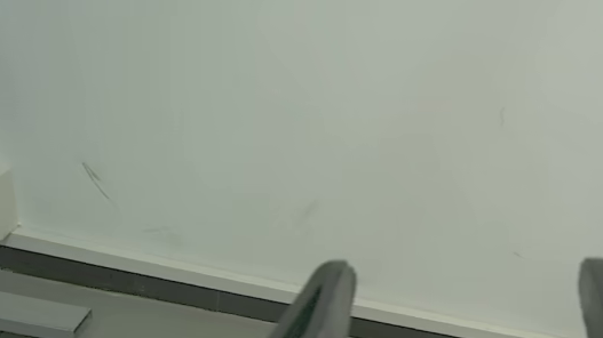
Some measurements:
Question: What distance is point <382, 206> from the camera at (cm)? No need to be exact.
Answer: 71 centimetres

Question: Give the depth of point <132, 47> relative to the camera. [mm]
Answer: 700 millimetres

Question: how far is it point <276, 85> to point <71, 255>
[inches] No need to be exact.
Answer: 15 inches

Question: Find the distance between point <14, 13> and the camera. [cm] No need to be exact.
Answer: 72 centimetres

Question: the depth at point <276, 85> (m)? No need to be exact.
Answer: 0.68 metres

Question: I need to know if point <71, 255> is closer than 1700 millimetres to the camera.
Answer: Yes

